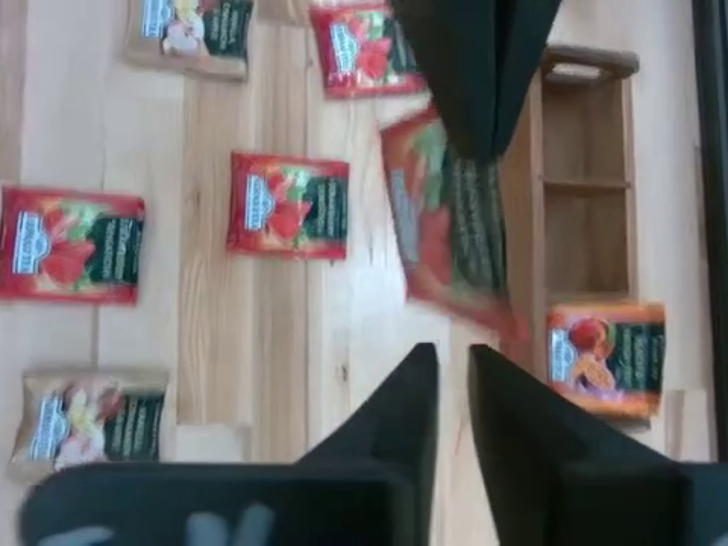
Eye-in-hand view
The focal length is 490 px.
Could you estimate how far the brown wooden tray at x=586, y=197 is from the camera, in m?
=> Approximately 0.352 m.
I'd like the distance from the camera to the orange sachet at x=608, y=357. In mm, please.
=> The orange sachet at x=608, y=357 sits about 292 mm away.
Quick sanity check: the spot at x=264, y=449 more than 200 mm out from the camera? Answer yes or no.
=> Yes.
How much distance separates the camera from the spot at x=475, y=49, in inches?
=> Roughly 3.9 in.
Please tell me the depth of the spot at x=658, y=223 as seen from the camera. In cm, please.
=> About 37.7 cm from the camera.
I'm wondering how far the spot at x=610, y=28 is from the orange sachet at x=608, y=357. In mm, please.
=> Around 272 mm, point to point.
